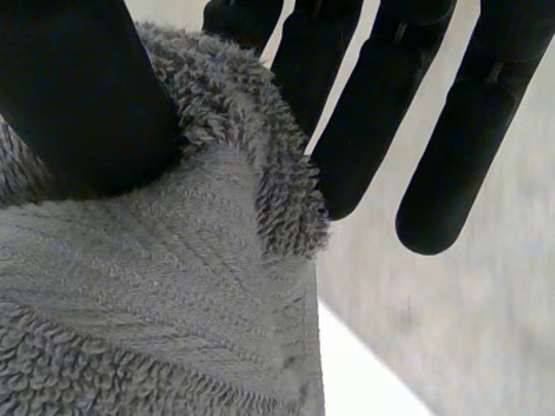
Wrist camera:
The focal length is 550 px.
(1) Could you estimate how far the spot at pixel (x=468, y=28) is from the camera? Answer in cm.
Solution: 63.5 cm.
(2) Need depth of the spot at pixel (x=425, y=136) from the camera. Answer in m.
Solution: 0.672 m.
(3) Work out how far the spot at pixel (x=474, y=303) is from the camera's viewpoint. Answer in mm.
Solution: 656 mm.
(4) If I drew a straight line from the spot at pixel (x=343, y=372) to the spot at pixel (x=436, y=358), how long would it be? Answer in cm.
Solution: 12.8 cm.
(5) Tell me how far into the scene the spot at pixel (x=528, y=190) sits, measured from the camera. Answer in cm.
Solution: 61.8 cm.
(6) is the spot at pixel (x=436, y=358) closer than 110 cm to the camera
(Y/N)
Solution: Y.
